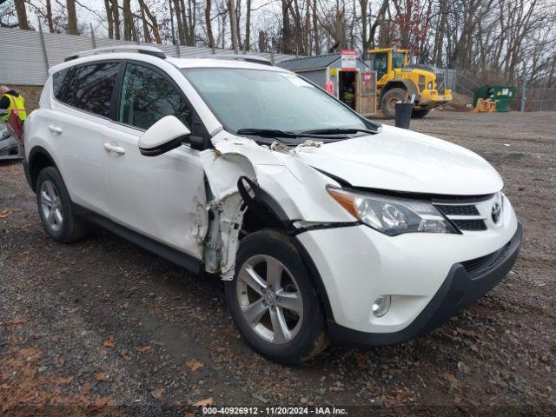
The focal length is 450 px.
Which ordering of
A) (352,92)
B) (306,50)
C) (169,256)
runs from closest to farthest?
1. (169,256)
2. (352,92)
3. (306,50)

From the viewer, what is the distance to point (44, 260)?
422cm

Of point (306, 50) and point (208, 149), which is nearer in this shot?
point (208, 149)

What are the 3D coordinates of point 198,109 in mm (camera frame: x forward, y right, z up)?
(2887, -515, 639)

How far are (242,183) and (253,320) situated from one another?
0.82m

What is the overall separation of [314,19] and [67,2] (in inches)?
783

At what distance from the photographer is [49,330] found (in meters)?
3.02

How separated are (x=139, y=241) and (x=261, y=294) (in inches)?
51.6

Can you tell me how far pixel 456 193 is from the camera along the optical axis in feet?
7.60

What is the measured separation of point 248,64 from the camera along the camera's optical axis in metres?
3.77

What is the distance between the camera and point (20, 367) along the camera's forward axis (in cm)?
263

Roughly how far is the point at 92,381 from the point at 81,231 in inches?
88.7

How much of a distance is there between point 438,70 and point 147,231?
21.3m

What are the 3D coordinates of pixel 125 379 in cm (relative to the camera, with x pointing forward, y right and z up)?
(252, -86, -97)

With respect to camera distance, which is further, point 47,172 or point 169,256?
point 47,172

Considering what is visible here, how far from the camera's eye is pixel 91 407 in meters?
2.31

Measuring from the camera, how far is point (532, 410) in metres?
2.22

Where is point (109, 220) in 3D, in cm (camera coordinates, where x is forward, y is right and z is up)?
(373, -141, -10)

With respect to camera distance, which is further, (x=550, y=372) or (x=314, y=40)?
(x=314, y=40)

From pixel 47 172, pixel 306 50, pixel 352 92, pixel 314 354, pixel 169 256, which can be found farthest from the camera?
pixel 306 50

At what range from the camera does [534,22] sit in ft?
129

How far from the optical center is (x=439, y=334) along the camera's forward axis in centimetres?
285

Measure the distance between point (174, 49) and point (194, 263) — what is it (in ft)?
66.6
